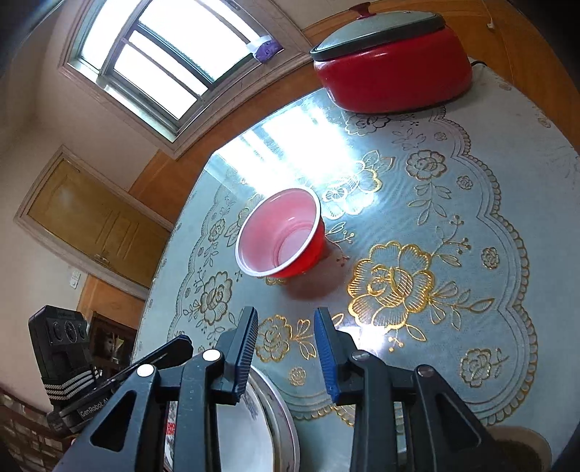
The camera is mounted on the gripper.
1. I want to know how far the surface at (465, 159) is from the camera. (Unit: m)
Its depth is about 0.19 m.
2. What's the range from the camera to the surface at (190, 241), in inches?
21 in or so.
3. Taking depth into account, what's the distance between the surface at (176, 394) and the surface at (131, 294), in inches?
That's roughly 106 in.
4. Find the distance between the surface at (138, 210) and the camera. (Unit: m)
I'd say 2.32 m.
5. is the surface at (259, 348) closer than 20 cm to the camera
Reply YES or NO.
NO
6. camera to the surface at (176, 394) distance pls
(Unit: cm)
The surface at (176, 394) sits about 6 cm away.
